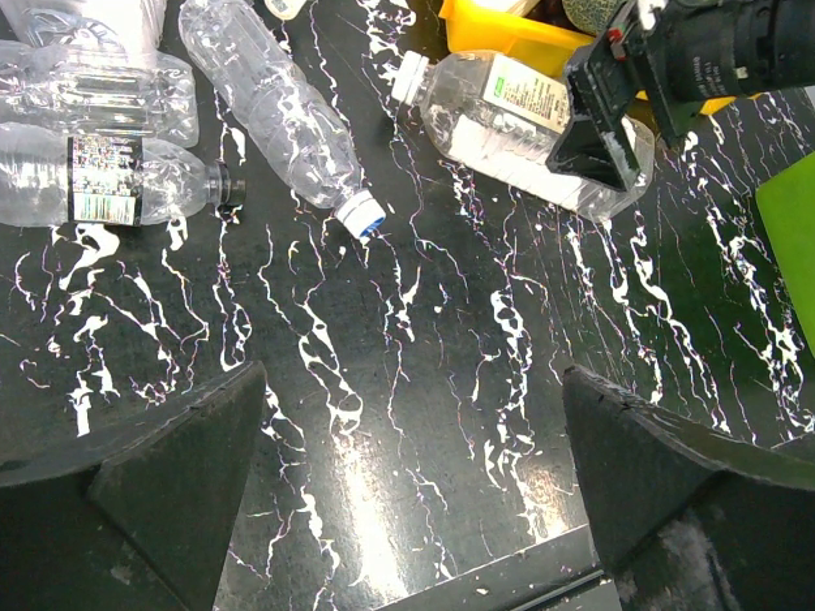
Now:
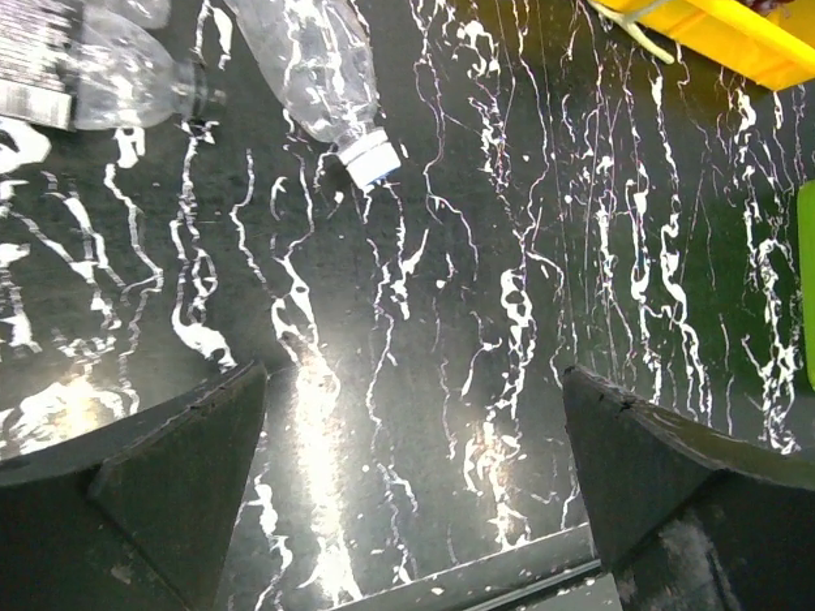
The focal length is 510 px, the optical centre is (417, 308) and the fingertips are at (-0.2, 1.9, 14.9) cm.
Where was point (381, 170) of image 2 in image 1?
[370, 220]
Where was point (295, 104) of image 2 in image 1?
[298, 184]
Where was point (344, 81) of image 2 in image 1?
[334, 161]
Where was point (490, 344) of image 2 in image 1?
[491, 355]
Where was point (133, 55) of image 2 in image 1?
[177, 163]
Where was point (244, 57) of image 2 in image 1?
[257, 159]
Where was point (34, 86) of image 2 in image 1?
[112, 195]
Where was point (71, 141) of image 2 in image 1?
[135, 236]
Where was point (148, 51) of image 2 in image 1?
[186, 160]
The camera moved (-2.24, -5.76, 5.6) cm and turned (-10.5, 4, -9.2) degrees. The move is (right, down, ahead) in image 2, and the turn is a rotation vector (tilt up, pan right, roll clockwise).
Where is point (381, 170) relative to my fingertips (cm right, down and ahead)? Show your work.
In image 1: (370, 220)
Lens distortion: small
Corrected for the turn = (370, 220) rotated by (10.5, -4, 9.2) degrees = (354, 109)
Disparity in y = 109 - 170 = -61 px
Pixels from centre = 109 - 308 = -199 px
Depth = (focal length * move down - pixels from centre * move ahead) / disparity = (510 * (-5.76) - (-199) * 5.6) / (-61) = (-2937.6 - (-1114.4)) / (-61) = -1823.2 / (-61) = 29.9 cm
Right of the camera = (x - centre x) * depth / focal length = (381 - 417) * 29.9 / 510 = -2.1 cm
Down from the camera = (y - centre y) * depth / focal length = (170 - 308) * 29.9 / 510 = -8.1 cm
From the fingertips = (right, down, depth) - fingertips = (-2.1, -8.1, 29.9) - (-0.2, 1.9, 14.9) = (-1.9, -10.0, 15.0) cm
Between the fingers? no
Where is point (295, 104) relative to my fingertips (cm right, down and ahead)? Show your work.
In image 1: (298, 184)
Lens distortion: small
Corrected for the turn = (298, 184) rotated by (10.5, -4, 9.2) degrees = (282, 53)
Disparity in y = 53 - 104 = -51 px
Pixels from centre = 53 - 308 = -255 px
Depth = (focal length * move down - pixels from centre * move ahead) / disparity = (510 * (-5.76) - (-255) * 5.6) / (-51) = (-2937.6 - (-1428)) / (-51) = -1509.6 / (-51) = 29.6 cm
Right of the camera = (x - centre x) * depth / focal length = (295 - 417) * 29.6 / 510 = -7.1 cm
Down from the camera = (y - centre y) * depth / focal length = (104 - 308) * 29.6 / 510 = -11.8 cm
From the fingertips = (right, down, depth) - fingertips = (-7.1, -11.8, 29.6) - (-0.2, 1.9, 14.9) = (-6.9, -13.7, 14.7) cm
Between the fingers? no
